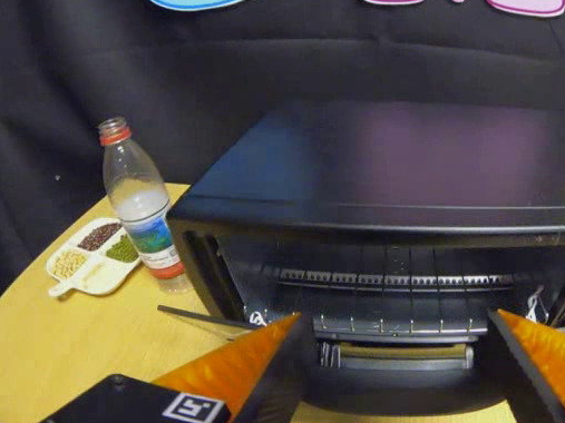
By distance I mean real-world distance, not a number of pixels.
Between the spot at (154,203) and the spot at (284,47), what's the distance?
Estimated: 372 millimeters.
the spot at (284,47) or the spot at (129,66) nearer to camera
Looks like the spot at (284,47).
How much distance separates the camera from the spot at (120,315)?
It's roughly 413 millimeters from the lens.
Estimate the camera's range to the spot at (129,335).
Approximately 381 millimeters.
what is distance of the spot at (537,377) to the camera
78 millimeters or so.
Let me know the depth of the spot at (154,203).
Somewhere near 372 millimeters.
